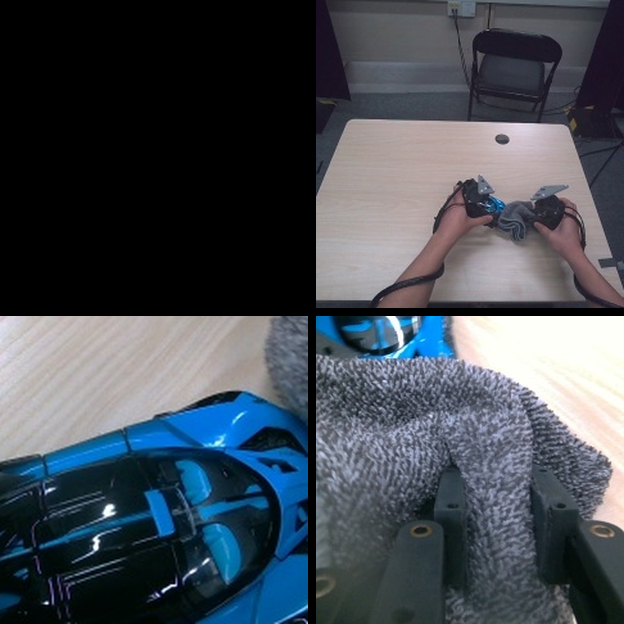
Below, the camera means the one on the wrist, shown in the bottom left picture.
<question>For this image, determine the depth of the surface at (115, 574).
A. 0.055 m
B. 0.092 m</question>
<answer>B</answer>
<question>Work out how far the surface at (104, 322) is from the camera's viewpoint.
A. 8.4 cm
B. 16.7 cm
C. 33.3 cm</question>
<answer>B</answer>
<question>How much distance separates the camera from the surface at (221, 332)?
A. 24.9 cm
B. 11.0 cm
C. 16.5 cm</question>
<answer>C</answer>
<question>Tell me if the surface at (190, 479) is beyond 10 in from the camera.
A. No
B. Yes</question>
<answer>A</answer>
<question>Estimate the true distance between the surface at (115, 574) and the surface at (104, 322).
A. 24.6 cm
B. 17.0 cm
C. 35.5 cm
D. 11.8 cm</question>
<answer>D</answer>
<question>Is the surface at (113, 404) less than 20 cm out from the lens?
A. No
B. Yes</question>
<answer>B</answer>
